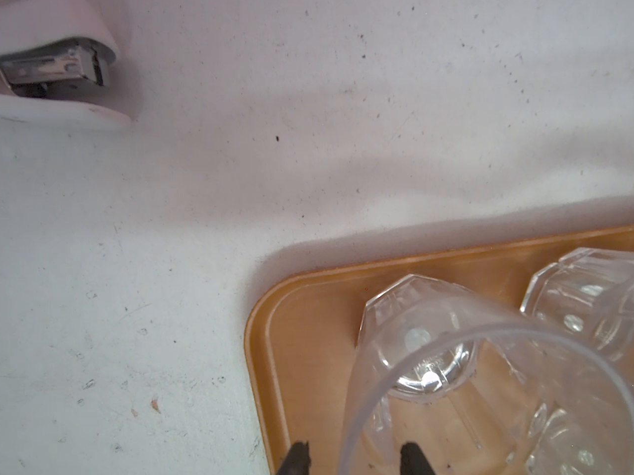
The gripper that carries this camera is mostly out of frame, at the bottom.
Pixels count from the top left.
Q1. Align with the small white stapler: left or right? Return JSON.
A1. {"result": "left"}

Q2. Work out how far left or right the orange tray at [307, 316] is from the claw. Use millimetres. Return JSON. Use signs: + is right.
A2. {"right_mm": -22}

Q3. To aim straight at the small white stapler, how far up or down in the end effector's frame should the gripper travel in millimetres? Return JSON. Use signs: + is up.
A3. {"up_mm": 100}

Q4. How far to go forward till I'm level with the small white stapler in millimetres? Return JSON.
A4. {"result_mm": 85}

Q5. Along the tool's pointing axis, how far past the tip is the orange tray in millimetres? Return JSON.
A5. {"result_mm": 82}

